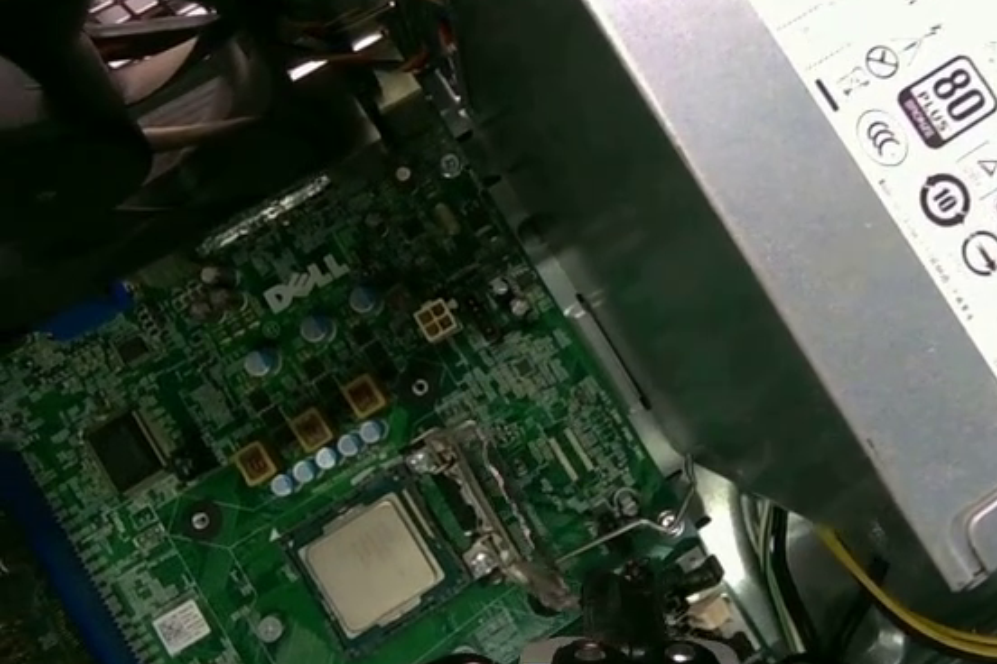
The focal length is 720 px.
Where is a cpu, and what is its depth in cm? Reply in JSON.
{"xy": [369, 560], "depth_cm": 20.9}
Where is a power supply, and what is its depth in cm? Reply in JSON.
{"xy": [811, 132], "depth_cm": 8.9}
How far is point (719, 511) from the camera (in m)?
0.234
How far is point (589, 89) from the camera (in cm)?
10.6
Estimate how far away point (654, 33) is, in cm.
8.9
